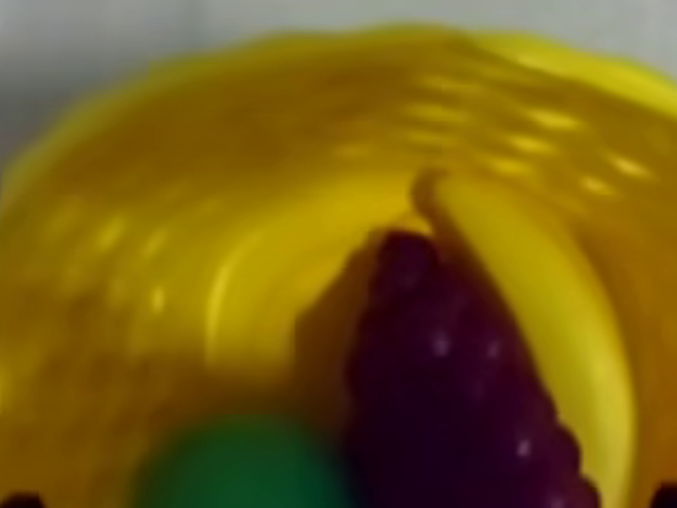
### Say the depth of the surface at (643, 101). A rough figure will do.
19 centimetres

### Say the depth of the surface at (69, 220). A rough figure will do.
20 centimetres

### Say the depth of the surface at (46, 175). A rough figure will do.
19 centimetres

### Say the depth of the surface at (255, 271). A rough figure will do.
26 centimetres

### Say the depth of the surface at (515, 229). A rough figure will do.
25 centimetres

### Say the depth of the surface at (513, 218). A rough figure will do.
25 centimetres

